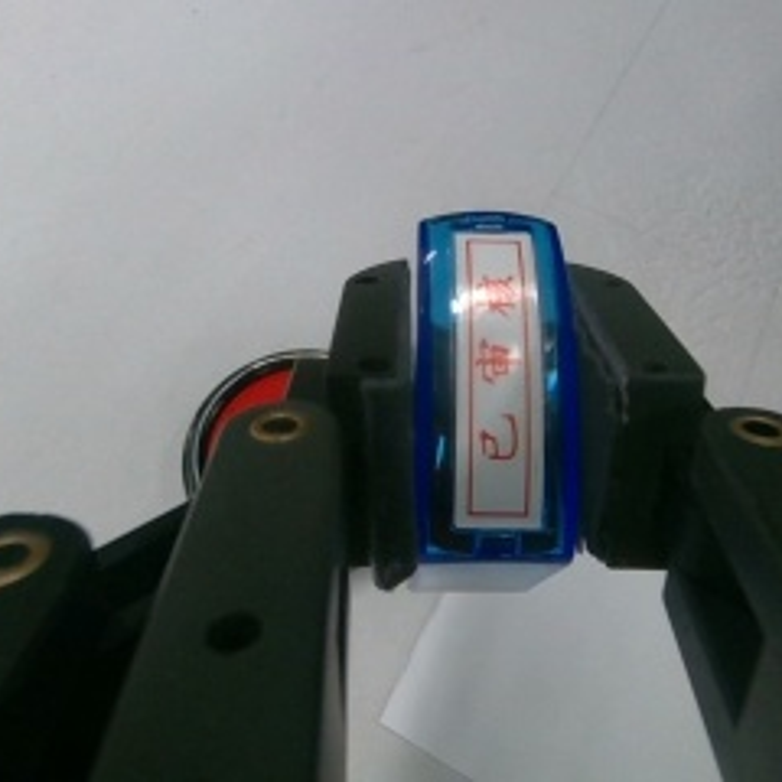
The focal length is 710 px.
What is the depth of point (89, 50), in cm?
29.1
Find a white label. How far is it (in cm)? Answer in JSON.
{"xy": [496, 464], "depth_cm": 9.7}
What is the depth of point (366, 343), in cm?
9.2
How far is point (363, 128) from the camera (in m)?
0.285
